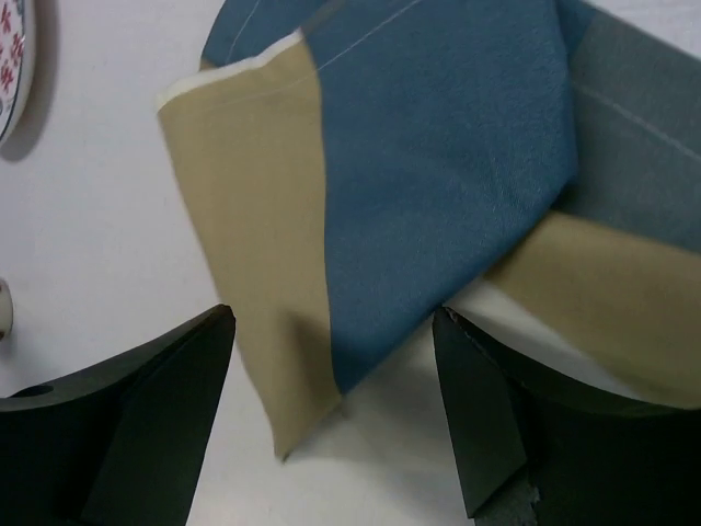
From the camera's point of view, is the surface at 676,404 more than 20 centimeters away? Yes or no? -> no
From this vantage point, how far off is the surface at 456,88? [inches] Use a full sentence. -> The estimated depth of the surface at 456,88 from the camera is 5.7 inches.
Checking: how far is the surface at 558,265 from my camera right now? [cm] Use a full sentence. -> The camera is separated from the surface at 558,265 by 14.5 centimeters.
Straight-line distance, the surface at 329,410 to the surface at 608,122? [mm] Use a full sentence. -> A straight line from the surface at 329,410 to the surface at 608,122 would be 152 millimeters long.
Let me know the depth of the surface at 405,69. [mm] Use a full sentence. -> The surface at 405,69 sits 156 millimeters from the camera.
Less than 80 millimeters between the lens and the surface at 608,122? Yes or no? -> no
